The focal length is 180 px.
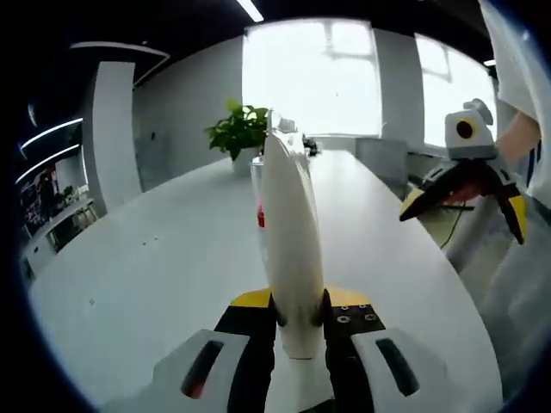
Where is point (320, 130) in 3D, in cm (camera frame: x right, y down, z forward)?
(32.7, -98.2, 202.0)

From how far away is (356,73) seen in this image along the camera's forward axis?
5.304ft

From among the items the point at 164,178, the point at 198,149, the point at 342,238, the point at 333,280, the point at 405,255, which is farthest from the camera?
the point at 164,178

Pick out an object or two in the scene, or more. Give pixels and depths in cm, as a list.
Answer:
- white table (155,275): 22.8 cm
- white tube (291,250): 7.8 cm
- potted plant (238,131): 75.5 cm

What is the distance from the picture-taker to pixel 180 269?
24.8cm

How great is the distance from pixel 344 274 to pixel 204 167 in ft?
4.247

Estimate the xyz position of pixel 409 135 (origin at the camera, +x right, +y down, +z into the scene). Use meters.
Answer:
(1.406, -0.930, 1.745)

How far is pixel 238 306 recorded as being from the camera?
0.086m

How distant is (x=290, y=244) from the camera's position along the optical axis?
0.077 m

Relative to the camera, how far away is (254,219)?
1.320 ft

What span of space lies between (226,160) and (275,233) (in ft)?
4.830

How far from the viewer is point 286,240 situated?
77 millimetres

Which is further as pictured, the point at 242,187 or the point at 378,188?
the point at 242,187

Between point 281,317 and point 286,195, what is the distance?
6.7cm

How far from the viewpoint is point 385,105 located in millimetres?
1671

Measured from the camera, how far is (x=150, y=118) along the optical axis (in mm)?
1976

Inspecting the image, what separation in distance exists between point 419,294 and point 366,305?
171mm

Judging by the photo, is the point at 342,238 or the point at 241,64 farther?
the point at 241,64
